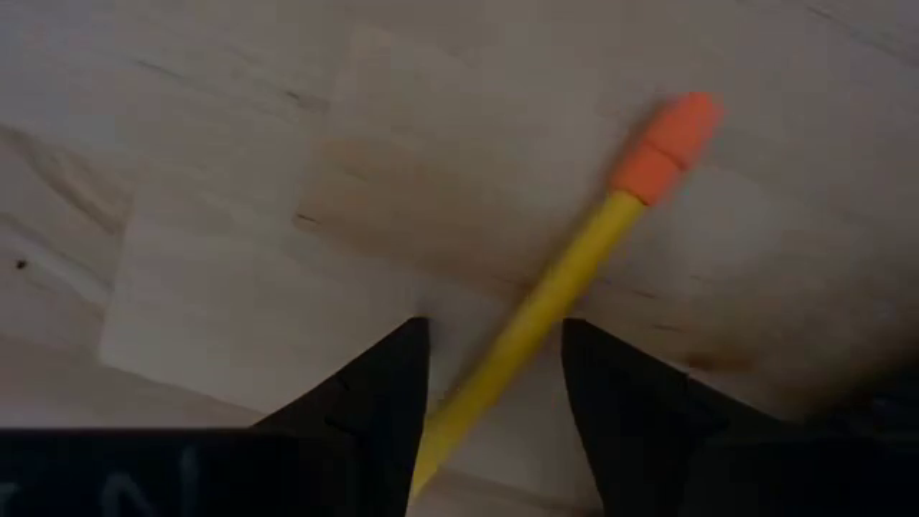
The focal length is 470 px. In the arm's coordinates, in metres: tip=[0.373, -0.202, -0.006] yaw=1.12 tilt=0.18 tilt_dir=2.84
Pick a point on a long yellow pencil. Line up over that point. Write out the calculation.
Long yellow pencil: pixel (553, 293)
Where the gripper would land: (505, 343)
Gap right in the image: about 0.010 m
Gap up in the image: about 0.013 m
Image right, in the arm's axes = (cos(yaw), sin(yaw)) = (cos(1.12), sin(1.12)) = (0.436, 0.900)
Image up, in the arm's axes = (-sin(yaw), cos(yaw)) = (-0.900, 0.436)
Move = gap right * image right + gap up * image up = 0.010 * (0.436, 0.900) + 0.013 * (-0.900, 0.436) = (-0.007, 0.015) m
Goal = tip + move = (0.373, -0.202) + (-0.007, 0.015) = (0.366, -0.187) m
Distance to move = sqrt((-0.007)^2 + 0.015^2) = 0.017 m
Lined up already (within 0.02 m)? 0.017 < 0.02, so yes
